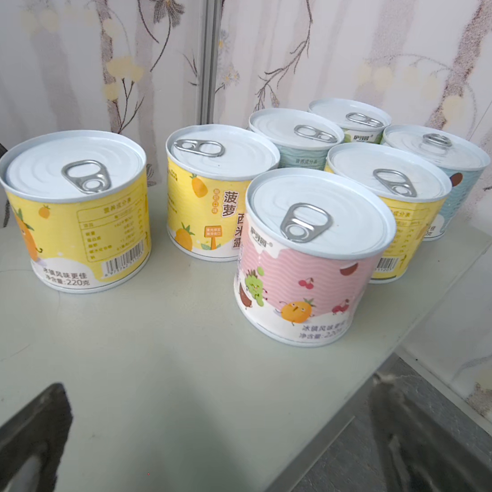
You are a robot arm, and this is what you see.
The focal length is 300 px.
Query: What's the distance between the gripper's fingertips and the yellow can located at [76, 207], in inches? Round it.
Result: About 4 inches straight-line.
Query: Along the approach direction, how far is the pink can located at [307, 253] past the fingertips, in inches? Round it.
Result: Close to 2 inches.
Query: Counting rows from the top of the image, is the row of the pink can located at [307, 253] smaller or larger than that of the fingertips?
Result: The row number is smaller for the pink can located at [307, 253].
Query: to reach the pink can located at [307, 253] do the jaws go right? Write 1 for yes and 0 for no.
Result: 1
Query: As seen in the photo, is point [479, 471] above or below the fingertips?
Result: In the photo, point [479, 471] is below the fingertips.
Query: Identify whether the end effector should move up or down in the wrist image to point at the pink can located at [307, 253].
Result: Move up in the image.
